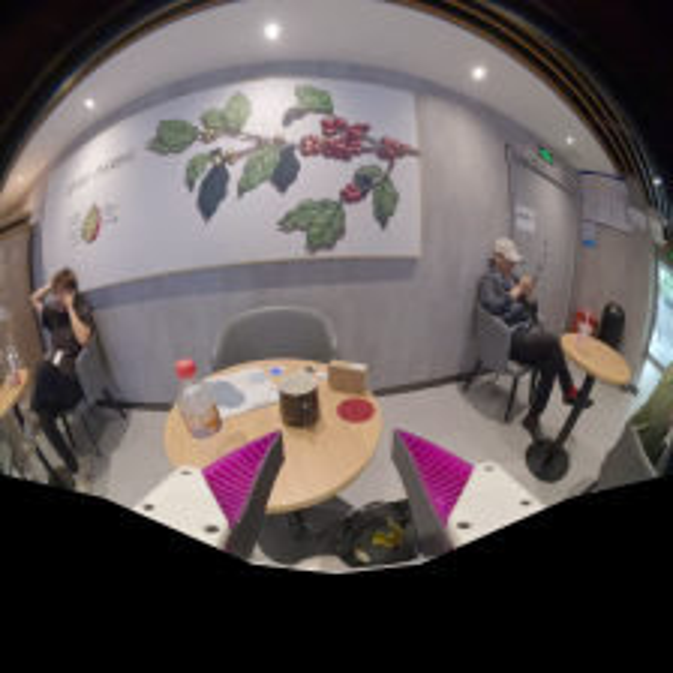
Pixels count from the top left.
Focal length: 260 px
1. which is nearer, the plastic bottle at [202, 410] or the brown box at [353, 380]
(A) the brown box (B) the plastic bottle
B
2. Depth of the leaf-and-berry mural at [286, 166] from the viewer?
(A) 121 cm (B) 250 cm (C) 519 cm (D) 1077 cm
A
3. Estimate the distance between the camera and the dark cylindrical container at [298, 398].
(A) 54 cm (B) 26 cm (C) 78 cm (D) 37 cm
A
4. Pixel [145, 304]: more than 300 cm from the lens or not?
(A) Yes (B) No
B
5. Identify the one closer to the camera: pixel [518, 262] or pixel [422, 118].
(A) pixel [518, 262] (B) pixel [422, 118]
B
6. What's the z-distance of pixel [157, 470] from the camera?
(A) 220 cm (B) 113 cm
B
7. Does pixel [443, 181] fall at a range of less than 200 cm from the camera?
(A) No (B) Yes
B
